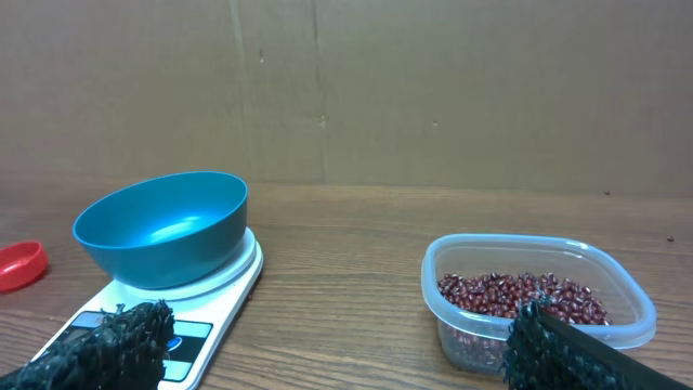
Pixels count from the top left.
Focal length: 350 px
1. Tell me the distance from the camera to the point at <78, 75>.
About 26.7 in
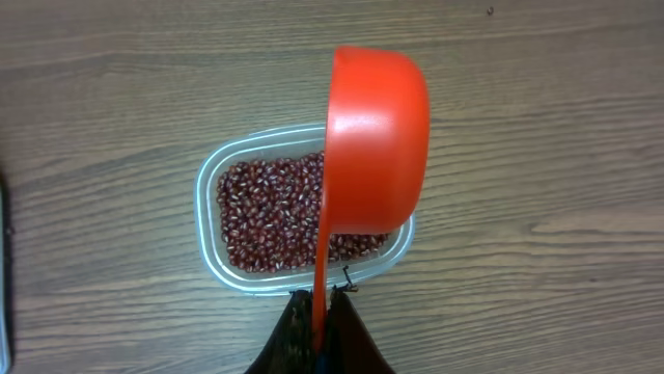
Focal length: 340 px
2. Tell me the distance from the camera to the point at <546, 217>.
About 13.1 in
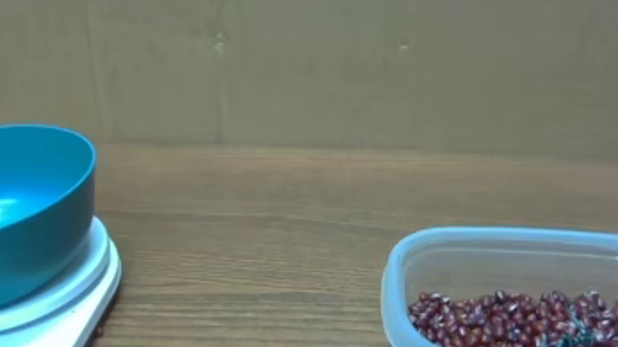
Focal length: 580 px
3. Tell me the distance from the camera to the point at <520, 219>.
About 19.7 in
